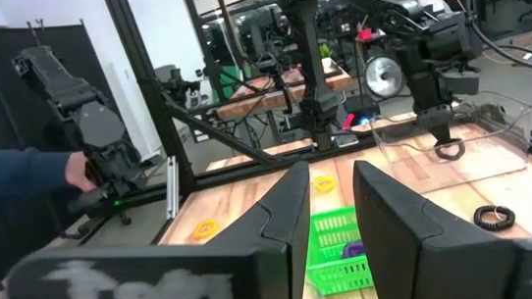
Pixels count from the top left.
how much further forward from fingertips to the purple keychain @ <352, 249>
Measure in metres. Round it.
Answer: 0.25 m
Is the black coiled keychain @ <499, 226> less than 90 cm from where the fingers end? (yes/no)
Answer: yes
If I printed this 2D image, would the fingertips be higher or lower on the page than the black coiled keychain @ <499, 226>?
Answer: higher
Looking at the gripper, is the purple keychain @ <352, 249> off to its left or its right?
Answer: right
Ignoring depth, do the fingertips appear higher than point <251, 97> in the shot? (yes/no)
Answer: no
